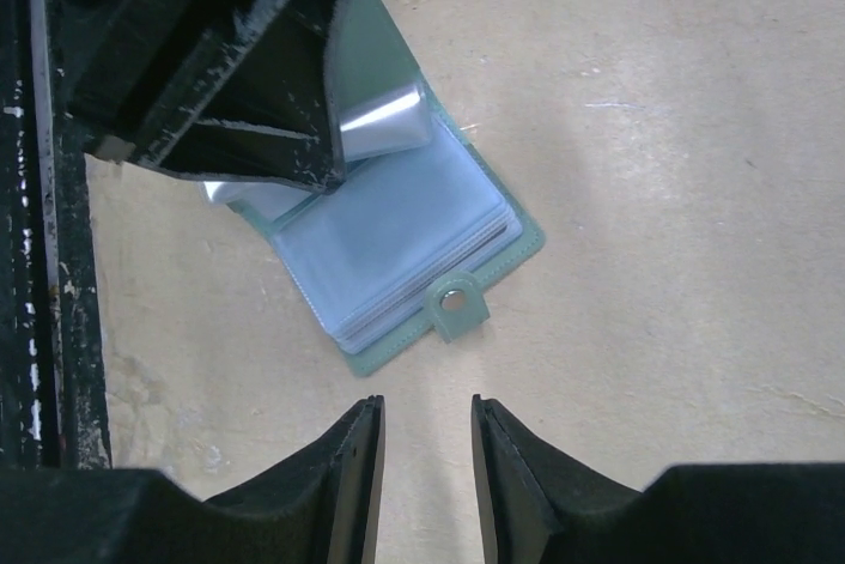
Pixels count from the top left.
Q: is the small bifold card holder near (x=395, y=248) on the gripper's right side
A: no
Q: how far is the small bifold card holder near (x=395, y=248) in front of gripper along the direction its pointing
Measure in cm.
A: about 9.5 centimeters
